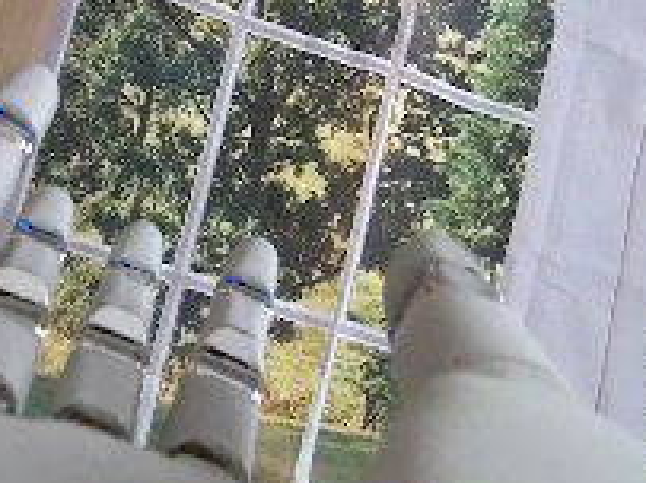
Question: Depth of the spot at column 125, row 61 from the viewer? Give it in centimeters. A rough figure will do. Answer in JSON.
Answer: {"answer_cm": 54}

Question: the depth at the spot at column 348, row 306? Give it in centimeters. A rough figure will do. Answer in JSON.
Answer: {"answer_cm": 58}

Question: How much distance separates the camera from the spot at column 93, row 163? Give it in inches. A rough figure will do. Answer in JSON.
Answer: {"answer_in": 21}

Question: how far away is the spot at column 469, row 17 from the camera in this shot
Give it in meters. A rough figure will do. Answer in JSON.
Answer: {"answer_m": 0.64}

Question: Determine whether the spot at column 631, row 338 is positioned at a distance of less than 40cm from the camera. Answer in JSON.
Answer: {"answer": false}

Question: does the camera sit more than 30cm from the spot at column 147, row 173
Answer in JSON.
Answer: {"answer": true}

